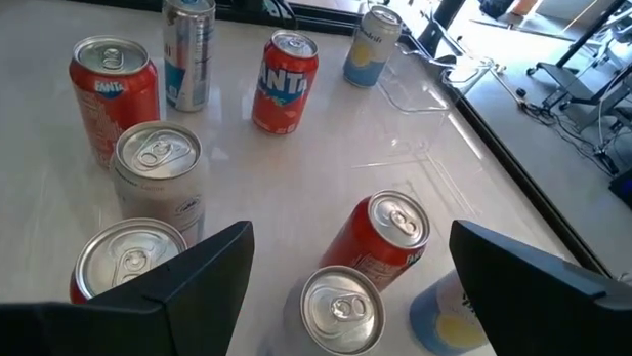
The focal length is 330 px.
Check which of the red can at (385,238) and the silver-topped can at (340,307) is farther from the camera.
red can
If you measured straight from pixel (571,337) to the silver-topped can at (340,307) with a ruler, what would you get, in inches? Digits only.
6.3
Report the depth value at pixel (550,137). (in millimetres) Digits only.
2611
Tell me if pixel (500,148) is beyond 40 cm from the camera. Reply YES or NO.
YES
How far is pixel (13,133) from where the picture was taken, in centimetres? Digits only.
34.7
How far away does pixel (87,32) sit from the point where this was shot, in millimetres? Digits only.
478
